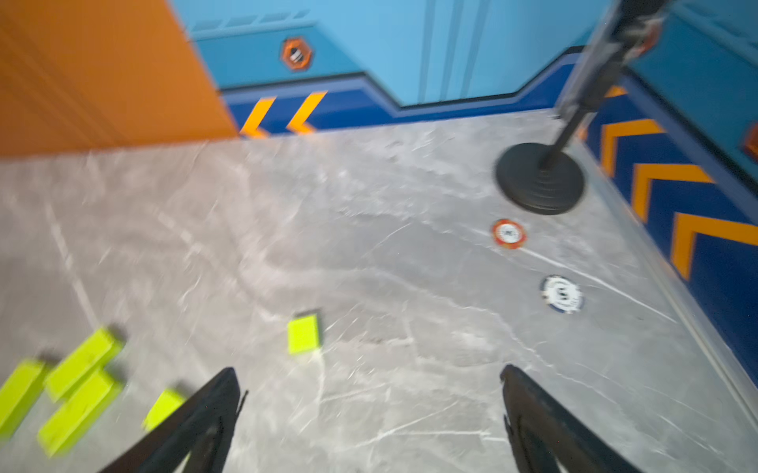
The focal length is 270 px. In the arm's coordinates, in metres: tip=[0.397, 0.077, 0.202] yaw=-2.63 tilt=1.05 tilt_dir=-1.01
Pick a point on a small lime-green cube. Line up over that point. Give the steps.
Small lime-green cube: pixel (304, 327)
Spot straight below the gripper: (386, 405)
Gap right in the image ≈ -0.084 m
Gap up in the image ≈ 0.064 m
Image right, in the arm's axes = (cos(yaw), sin(yaw)) = (cos(-2.63), sin(-2.63)) = (-0.872, -0.490)
Image up, in the arm's axes = (-sin(yaw), cos(yaw)) = (0.490, -0.872)
Move = gap right × image right + gap up × image up = -0.084 × (-0.872, -0.490) + 0.064 × (0.490, -0.872) = (0.105, -0.015) m
Goal = tip + move = (0.397, 0.077) + (0.105, -0.015) = (0.502, 0.062) m
Distance to move = √(0.105² + (-0.015)²) = 0.106 m
Lined up to begin with (within 0.02 m)? 0.106 ≥ 0.02, so no
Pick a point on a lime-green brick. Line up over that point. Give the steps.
Lime-green brick: pixel (77, 414)
Spot straight below the gripper: (386, 405)
Gap right in the image ≈ -0.297 m
Gap up in the image ≈ -0.011 m
Image right, in the arm's axes = (cos(yaw), sin(yaw)) = (cos(-2.63), sin(-2.63)) = (-0.872, -0.490)
Image up, in the arm's axes = (-sin(yaw), cos(yaw)) = (0.490, -0.872)
Move = gap right × image right + gap up × image up = -0.297 × (-0.872, -0.490) + (-0.011) × (0.490, -0.872) = (0.254, 0.155) m
Goal = tip + move = (0.397, 0.077) + (0.254, 0.155) = (0.651, 0.232) m
Distance to move = √(0.254² + 0.155²) = 0.298 m
Lined up to begin with (within 0.02 m)? 0.298 ≥ 0.02, so no
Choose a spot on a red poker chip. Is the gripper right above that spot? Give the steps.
Red poker chip: pixel (509, 233)
Spot straight below the gripper: (386, 405)
Gap right in the image ≈ 0.161 m
Gap up in the image ≈ 0.176 m
Image right, in the arm's axes = (cos(yaw), sin(yaw)) = (cos(-2.63), sin(-2.63)) = (-0.872, -0.490)
Image up, in the arm's axes = (-sin(yaw), cos(yaw)) = (0.490, -0.872)
Move = gap right × image right + gap up × image up = 0.161 × (-0.872, -0.490) + 0.176 × (0.490, -0.872) = (-0.054, -0.232) m
Goal = tip + move = (0.397, 0.077) + (-0.054, -0.232) = (0.343, -0.155) m
Distance to move = √((-0.054)² + (-0.232)²) = 0.238 m
Lined up (within 0.02 m)? 0.238 ≥ 0.02, so no
